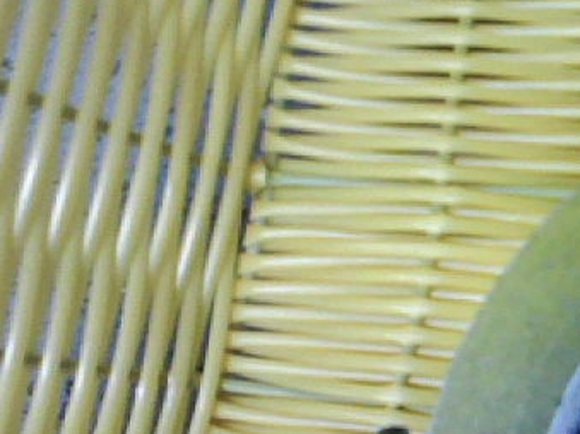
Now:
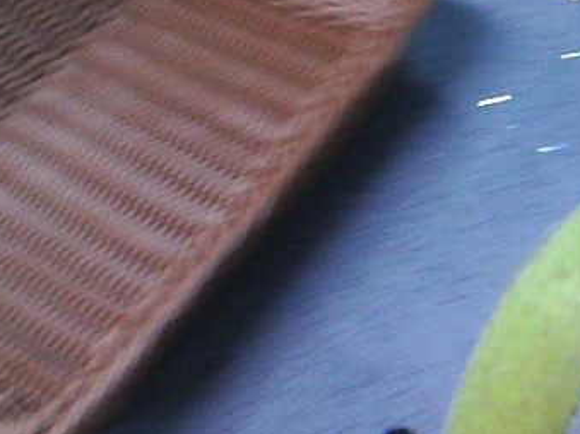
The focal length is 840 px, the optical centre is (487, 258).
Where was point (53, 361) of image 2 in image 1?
out of view
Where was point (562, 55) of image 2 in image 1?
out of view
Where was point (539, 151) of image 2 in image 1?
out of view
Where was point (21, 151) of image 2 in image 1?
out of view
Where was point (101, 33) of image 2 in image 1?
out of view
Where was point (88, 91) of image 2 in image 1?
out of view
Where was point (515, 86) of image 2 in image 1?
out of view
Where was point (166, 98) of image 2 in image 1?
out of view
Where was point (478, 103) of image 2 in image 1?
out of view
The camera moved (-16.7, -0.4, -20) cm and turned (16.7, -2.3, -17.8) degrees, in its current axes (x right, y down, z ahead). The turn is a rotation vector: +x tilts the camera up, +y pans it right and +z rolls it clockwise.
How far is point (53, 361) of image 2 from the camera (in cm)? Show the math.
Same point in image 1: out of view, so can't triangulate
Depth ≈ 39.0 cm
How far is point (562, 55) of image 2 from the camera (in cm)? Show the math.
Same point in image 1: out of view, so can't triangulate
Depth ≈ 47.1 cm
